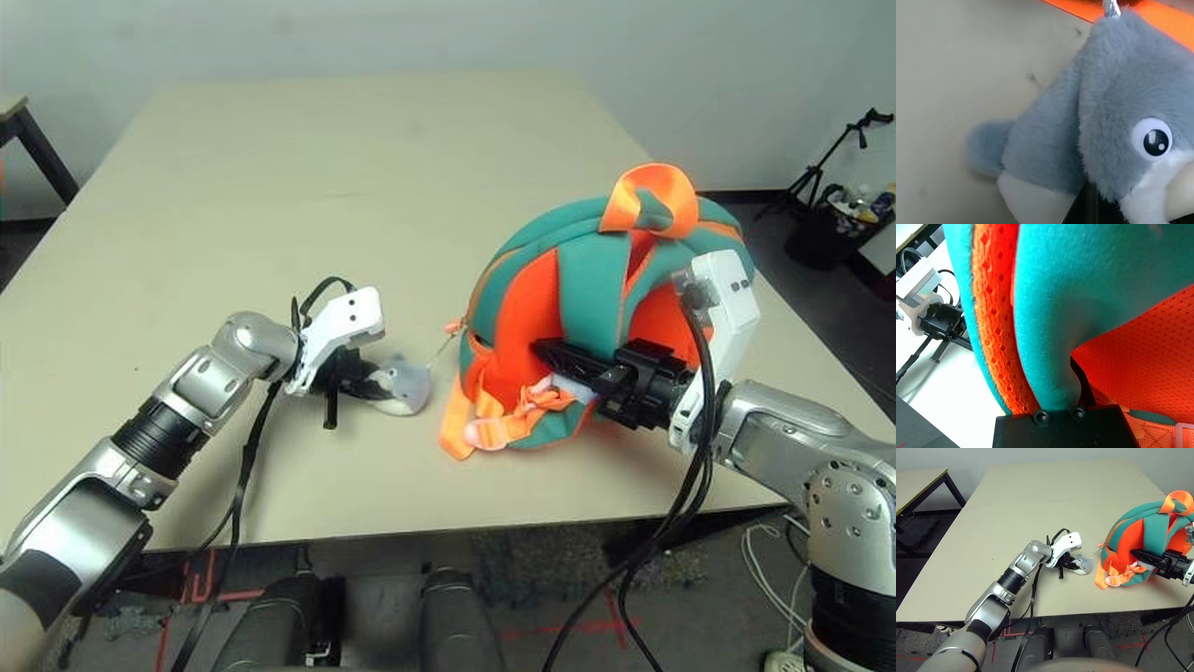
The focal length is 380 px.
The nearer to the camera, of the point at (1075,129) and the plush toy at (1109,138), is the plush toy at (1109,138).
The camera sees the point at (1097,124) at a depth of 10.5 cm.
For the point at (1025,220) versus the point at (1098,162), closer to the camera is the point at (1098,162).
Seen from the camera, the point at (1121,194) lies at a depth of 9.7 cm.
